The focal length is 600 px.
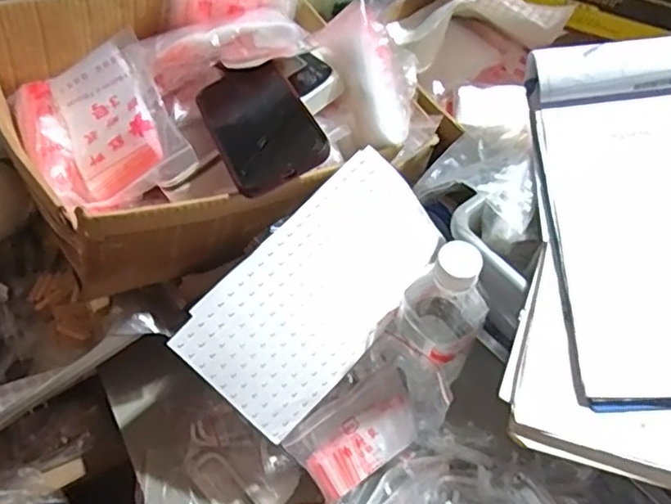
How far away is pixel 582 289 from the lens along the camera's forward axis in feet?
1.559

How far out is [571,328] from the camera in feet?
1.517

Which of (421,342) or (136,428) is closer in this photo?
(421,342)

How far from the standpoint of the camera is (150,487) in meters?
0.550

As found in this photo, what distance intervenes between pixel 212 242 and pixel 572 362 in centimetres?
30.8

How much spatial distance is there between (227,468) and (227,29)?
40.1 cm

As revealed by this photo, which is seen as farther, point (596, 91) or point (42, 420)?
point (42, 420)

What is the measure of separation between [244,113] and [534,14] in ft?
1.142

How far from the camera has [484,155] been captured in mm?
574

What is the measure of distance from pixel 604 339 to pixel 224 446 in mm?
346

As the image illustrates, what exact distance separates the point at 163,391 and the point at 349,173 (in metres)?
0.292

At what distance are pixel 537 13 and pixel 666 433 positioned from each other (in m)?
0.467

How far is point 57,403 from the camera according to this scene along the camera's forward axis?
2.141 ft

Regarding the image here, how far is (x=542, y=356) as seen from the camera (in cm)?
45.9

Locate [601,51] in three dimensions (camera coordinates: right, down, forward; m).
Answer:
(0.235, -0.177, 0.529)

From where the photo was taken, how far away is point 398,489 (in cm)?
50.9

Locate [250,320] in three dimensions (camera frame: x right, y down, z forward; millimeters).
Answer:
(-71, 57, 499)

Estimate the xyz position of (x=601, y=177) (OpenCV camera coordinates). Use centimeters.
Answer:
(22.9, -6.5, 51.7)

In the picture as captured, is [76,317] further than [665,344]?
Yes

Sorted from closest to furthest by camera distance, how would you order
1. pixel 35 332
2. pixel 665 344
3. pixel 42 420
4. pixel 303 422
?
pixel 665 344, pixel 303 422, pixel 35 332, pixel 42 420

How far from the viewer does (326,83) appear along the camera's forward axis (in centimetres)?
55.8

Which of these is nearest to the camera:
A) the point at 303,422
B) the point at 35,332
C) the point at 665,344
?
the point at 665,344

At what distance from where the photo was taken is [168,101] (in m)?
0.565
